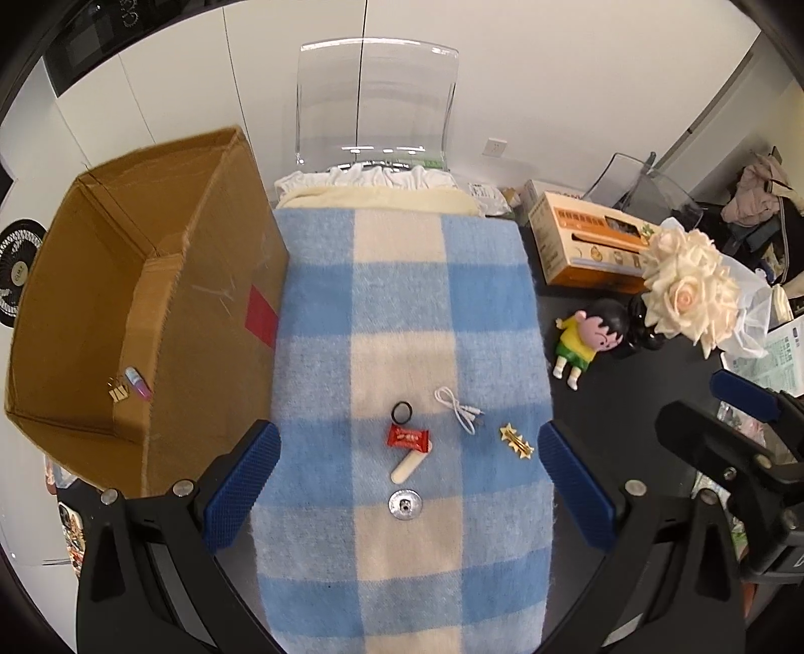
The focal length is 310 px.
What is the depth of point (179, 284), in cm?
14.4
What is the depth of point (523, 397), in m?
0.378
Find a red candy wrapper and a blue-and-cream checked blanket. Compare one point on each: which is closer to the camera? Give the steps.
Red candy wrapper: pixel (411, 439), depth ≈ 33.2 cm
Blue-and-cream checked blanket: pixel (397, 305), depth ≈ 39.5 cm
Comparison: 33.2 < 39.5
Answer: red candy wrapper
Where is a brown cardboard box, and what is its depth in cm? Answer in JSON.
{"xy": [160, 266], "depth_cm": 35.2}
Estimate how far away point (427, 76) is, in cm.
66.4
